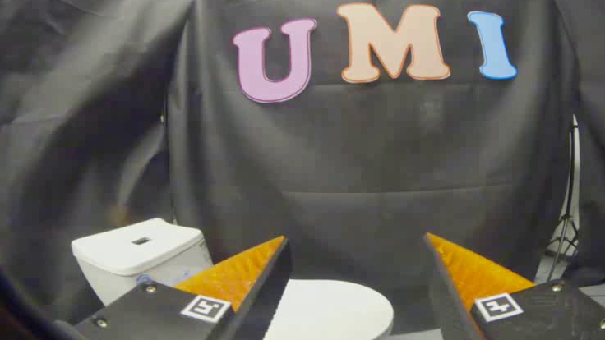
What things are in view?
Black cloth, colorful letters, white box-like object, round white surface, gripper fingers
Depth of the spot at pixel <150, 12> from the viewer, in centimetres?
70.9 cm.
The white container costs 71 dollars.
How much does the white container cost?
It costs 71 dollars.
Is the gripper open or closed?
The gripper is open.
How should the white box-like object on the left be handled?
Grip it gently by its sides and keep it upright.
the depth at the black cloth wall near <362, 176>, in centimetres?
84.8 cm.
